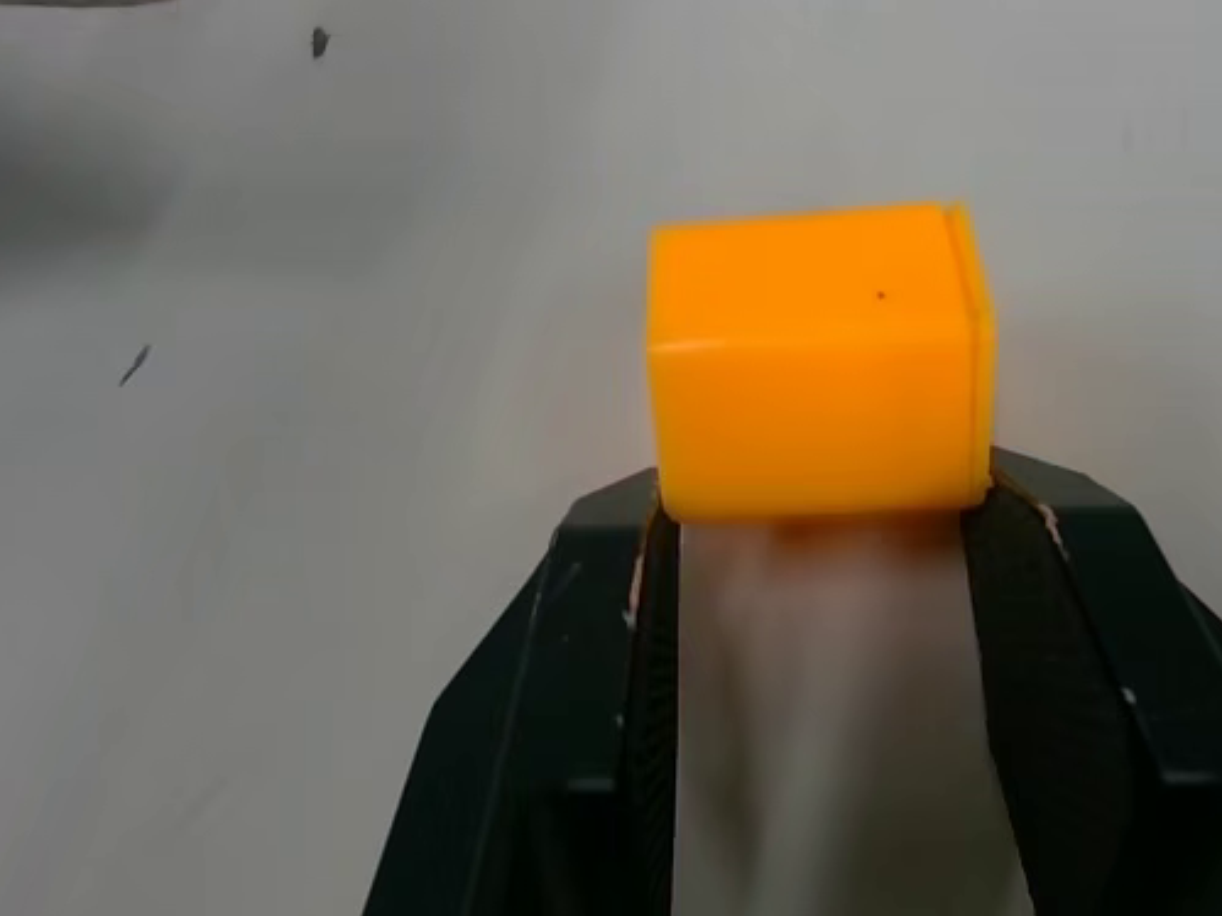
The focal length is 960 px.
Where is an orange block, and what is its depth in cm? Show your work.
Position in the image: (819, 341)
Edges: (650, 370), (993, 354)
Size in pixels = sqrt((993 - 650)**2 + (370 - 354)**2) = 343 px
Real size ~ 2.9 cm
Depth = focal length * real size / size in pixels = 960 * 2.9 / 343 = 8.1 cm
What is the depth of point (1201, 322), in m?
0.110
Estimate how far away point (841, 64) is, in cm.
13.9
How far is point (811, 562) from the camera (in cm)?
10.2
